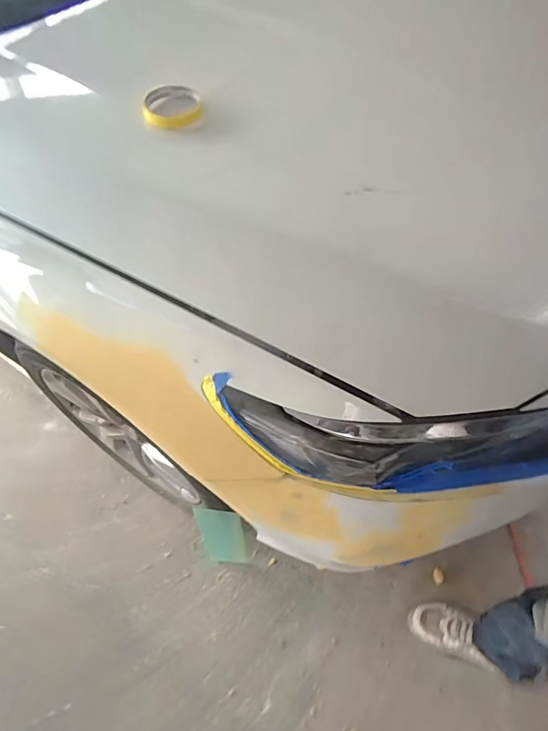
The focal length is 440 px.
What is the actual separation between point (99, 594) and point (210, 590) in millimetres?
286

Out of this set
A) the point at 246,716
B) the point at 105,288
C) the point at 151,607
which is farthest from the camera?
the point at 151,607

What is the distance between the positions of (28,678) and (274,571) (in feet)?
2.056

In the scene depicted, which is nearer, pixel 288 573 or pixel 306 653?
pixel 306 653

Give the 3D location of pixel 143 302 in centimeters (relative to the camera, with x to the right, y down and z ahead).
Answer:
(-17.1, -8.3, 58.0)

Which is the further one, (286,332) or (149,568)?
(149,568)

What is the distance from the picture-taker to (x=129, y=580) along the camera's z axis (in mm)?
1125

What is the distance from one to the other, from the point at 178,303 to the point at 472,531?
0.607 m

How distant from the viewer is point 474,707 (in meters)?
0.955

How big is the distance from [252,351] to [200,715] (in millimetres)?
917

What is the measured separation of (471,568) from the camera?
3.740ft

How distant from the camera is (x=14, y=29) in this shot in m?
0.846

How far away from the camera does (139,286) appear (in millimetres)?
581

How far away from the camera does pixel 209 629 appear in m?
1.059

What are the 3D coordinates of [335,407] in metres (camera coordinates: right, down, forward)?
(0.075, 0.052, 0.546)

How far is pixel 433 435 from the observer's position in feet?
1.831

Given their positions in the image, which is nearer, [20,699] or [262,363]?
[262,363]

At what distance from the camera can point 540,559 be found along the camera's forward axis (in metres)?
1.122

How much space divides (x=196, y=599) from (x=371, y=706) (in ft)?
1.528

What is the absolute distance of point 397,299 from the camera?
1.716 feet

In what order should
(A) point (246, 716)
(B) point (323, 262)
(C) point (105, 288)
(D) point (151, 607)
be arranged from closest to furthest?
(B) point (323, 262), (C) point (105, 288), (A) point (246, 716), (D) point (151, 607)

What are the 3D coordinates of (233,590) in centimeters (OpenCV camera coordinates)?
(-10.4, 57.8, 110.9)

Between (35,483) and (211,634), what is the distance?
2.129ft
